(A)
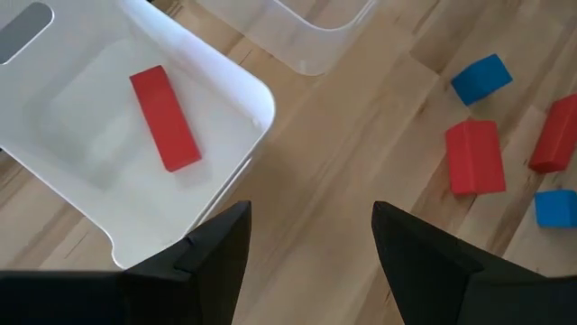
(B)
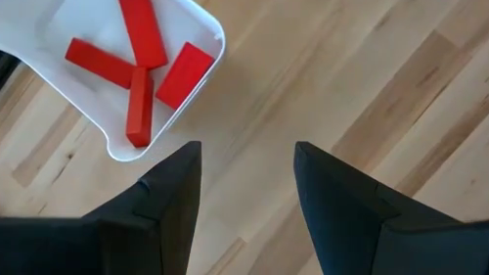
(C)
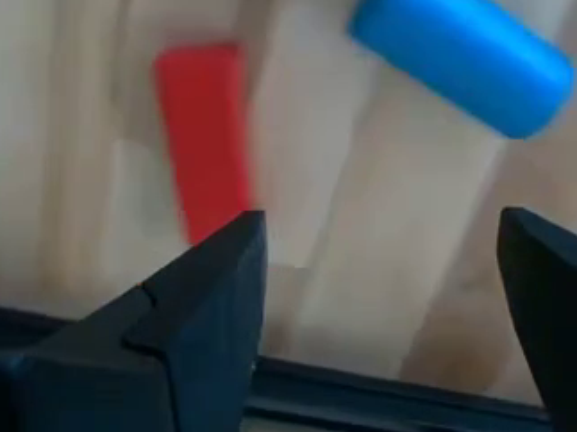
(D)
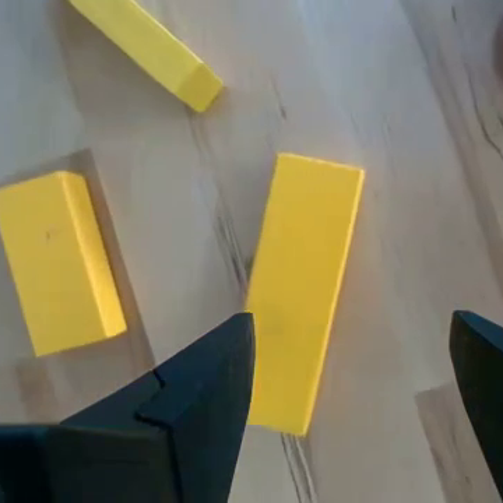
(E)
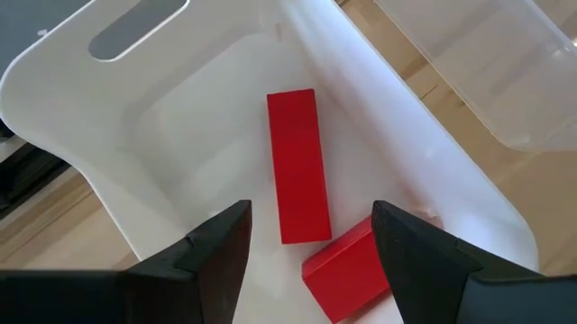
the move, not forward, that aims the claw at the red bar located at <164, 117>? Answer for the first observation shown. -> Left by 0.118 m and up by 0.009 m
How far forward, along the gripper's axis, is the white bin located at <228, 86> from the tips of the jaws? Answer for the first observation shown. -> About 0.135 m
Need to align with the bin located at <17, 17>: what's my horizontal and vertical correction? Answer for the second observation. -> Left by 0.212 m and up by 0.030 m
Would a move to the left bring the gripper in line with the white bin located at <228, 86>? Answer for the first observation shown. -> Yes
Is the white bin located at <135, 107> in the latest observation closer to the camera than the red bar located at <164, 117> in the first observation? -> Yes
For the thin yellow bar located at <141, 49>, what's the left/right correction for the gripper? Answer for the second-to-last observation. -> Left by 0.065 m
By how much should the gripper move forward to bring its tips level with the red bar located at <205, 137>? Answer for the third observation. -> About 0.083 m
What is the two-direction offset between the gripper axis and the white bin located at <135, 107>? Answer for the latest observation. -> Left by 0.112 m and up by 0.026 m
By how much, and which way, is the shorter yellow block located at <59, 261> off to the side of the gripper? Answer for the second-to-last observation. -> Left by 0.099 m
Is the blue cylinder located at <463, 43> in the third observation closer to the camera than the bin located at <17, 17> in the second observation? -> Yes
